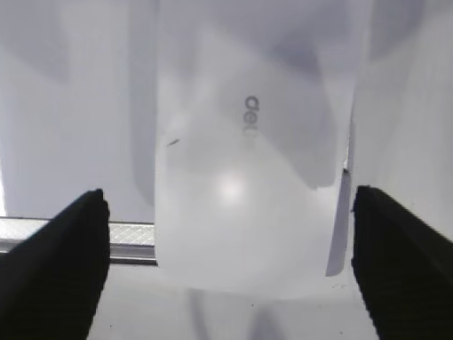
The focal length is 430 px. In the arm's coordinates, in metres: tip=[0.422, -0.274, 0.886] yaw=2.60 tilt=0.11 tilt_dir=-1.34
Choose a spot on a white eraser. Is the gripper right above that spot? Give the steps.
White eraser: at (258, 104)
Where the gripper would land: (233, 177)
Offset right in the picture ≈ 0.008 m
Offset up in the picture ≈ 0.024 m
Picture right, in the arm's axes = (cos(yaw), sin(yaw)) = (cos(2.60), sin(2.60)) = (-0.857, 0.516)
Picture up, in the arm's axes = (-sin(yaw), cos(yaw)) = (-0.516, -0.857)
Move = offset right × picture right + offset up × picture up = 0.008 × (-0.857, 0.516) + 0.024 × (-0.516, -0.857) = (-0.019, -0.016) m
Target = tip + move = (0.422, -0.274) + (-0.019, -0.016) = (0.403, -0.290) m
Length of the move = √((-0.019)² + (-0.016)²) = 0.025 m
Lined up (within 0.02 m)? 0.025 ≥ 0.02, so no
